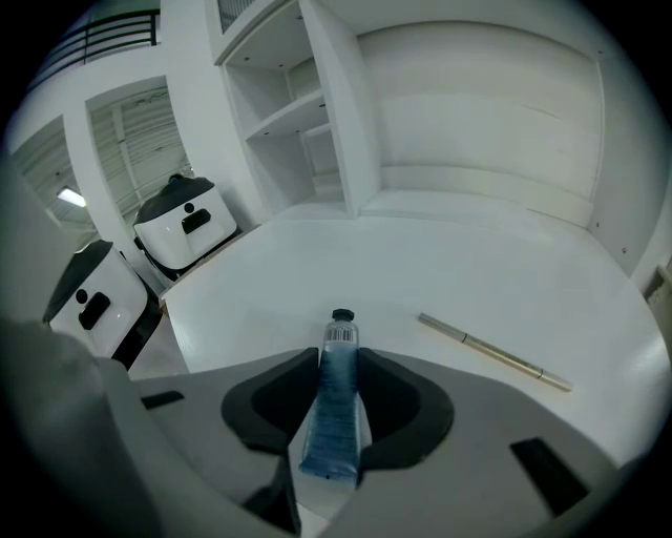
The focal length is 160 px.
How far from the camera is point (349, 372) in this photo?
99 millimetres

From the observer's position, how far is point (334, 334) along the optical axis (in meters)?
0.113

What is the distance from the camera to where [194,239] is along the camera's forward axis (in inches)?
26.03

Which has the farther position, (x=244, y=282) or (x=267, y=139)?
(x=267, y=139)

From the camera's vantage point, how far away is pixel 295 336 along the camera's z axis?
5.46 inches

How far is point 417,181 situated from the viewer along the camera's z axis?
1.283ft

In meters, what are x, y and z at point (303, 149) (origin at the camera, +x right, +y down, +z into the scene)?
(-0.119, -0.437, 0.489)

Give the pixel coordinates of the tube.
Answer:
(334,420)

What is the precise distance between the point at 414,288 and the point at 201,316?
28.1 cm

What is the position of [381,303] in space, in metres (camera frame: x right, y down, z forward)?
(0.044, 0.033, 0.150)

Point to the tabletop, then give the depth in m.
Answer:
[473,263], 0.162 m

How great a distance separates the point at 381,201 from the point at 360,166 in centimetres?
9.7

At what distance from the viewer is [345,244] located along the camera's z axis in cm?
25.1

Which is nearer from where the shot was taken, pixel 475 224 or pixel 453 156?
pixel 475 224

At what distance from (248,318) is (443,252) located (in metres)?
0.260

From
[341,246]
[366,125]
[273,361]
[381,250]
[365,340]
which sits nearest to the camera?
[273,361]

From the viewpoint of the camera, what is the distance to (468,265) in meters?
0.161

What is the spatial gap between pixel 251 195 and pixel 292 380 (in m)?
1.038

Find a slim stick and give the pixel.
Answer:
(494, 351)

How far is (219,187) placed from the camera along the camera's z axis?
958 mm
